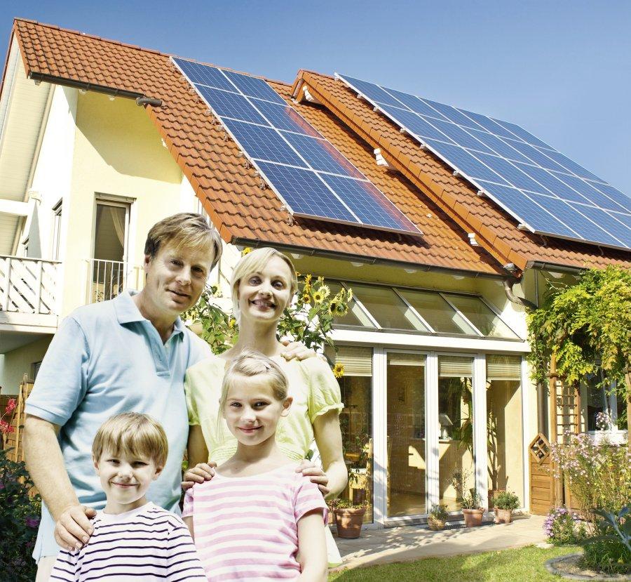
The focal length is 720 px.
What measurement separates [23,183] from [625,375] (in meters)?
12.2

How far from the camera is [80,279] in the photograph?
420 inches

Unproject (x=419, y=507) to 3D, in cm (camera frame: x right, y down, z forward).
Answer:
(142, 296, 984)

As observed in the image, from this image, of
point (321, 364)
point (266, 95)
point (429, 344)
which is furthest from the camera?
point (266, 95)

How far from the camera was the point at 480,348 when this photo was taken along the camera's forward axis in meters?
10.4

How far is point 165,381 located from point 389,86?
1442 centimetres

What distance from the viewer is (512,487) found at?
1080cm

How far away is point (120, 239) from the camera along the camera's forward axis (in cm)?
1120

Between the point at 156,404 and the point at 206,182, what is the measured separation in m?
7.06

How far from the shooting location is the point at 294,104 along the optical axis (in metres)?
14.2

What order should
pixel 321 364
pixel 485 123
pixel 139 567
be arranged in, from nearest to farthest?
pixel 139 567, pixel 321 364, pixel 485 123

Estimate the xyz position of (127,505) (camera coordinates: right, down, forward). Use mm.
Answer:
(-560, 640, 2150)

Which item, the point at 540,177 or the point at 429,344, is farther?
the point at 540,177

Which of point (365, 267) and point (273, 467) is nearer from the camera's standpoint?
point (273, 467)

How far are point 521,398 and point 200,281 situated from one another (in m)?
9.23

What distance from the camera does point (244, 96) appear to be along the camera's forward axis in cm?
1251

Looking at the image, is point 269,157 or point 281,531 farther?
point 269,157

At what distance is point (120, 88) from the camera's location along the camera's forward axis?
10.7 meters

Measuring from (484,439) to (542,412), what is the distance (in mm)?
1070

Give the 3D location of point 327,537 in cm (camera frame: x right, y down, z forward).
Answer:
(4, 84, 247)

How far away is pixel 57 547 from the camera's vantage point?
7.64 feet

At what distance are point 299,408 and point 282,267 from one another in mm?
519

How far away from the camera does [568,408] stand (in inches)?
434
